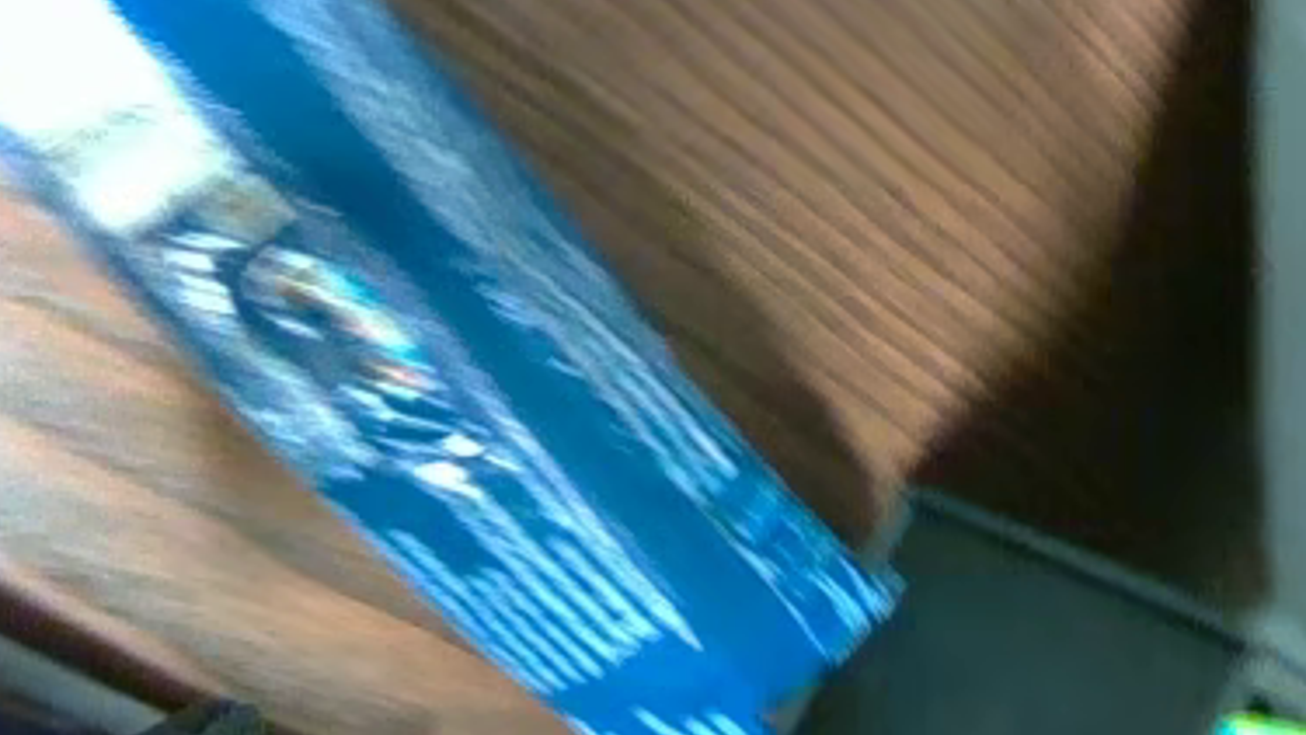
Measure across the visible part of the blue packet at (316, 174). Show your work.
True span ≈ 4.1 cm
Endpoints: (170, 325), (430, 58)
Span in pixels = √((430 − 170)² + (325 − 58)²) = 373 px
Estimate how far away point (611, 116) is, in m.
0.18
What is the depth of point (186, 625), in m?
0.16
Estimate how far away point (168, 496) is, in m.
0.15
